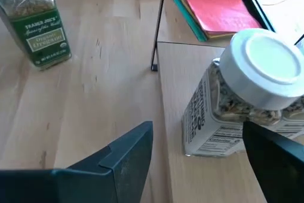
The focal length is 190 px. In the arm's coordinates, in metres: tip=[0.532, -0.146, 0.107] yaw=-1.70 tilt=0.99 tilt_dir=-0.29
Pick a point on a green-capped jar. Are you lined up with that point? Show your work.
Green-capped jar: at (32, 23)
Where the gripper would land if lowered straight down: (174, 162)
Error right in the picture ≈ -0.144 m
Error up in the picture ≈ 0.110 m
Picture right, in the arm's axes = (cos(yaw), sin(yaw)) = (cos(-1.70), sin(-1.70)) = (-0.129, -0.992)
Picture up, in the arm's axes = (-sin(yaw), cos(yaw)) = (0.992, -0.129)
Move = error right * picture right + error up * picture up = -0.144 * (-0.129, -0.992) + 0.110 * (0.992, -0.129) = (0.128, 0.129) m
Goal = tip + move = (0.532, -0.146) + (0.128, 0.129) = (0.660, -0.017) m
Distance to move = sqrt(0.128^2 + 0.129^2) = 0.182 m
Lined up (within 0.02 m)? 0.182 >= 0.02, so no
